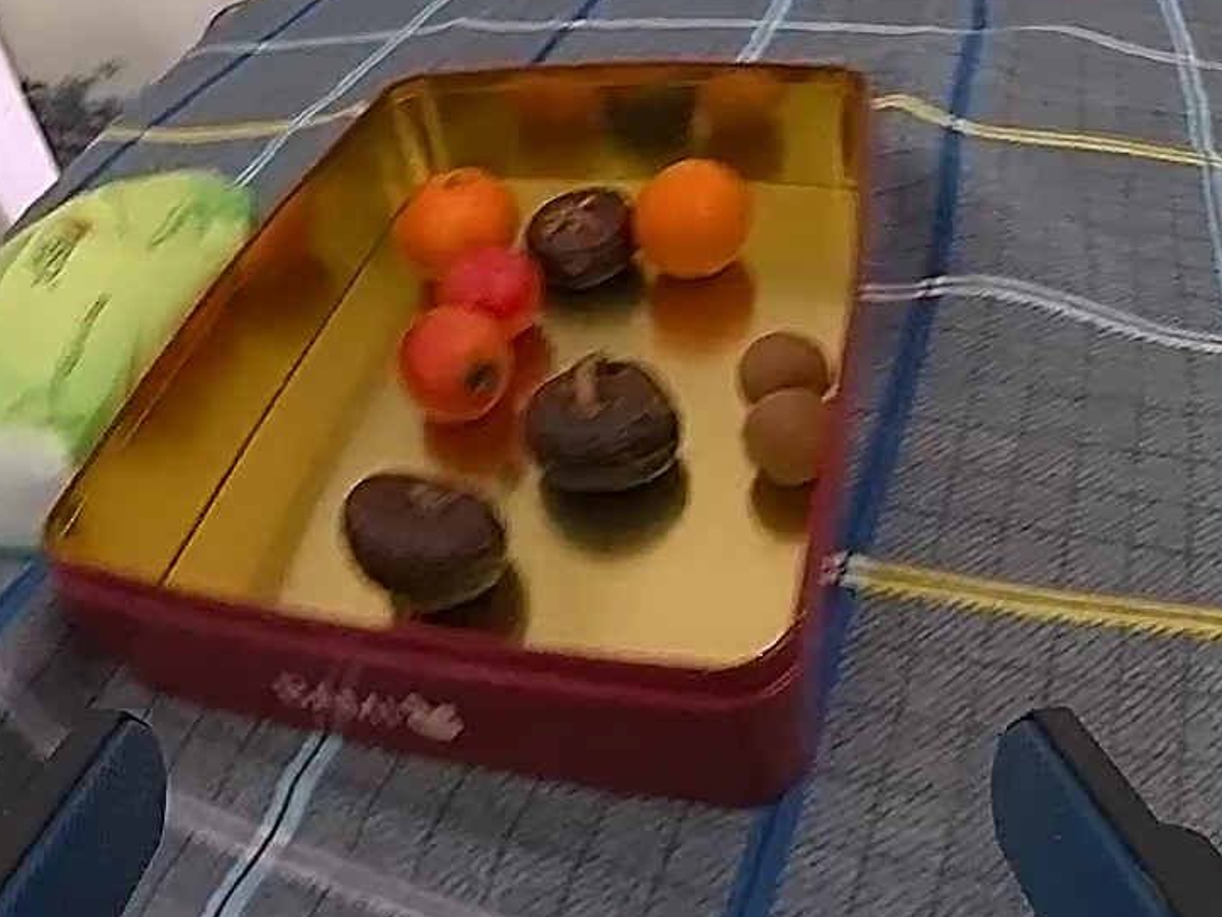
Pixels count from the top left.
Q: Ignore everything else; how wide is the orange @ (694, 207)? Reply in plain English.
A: To fit around the orange @ (694, 207), the fingers should spread 0.036 m.
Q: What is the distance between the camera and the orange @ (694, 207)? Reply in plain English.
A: By my estimate, the orange @ (694, 207) is 0.315 m from the camera.
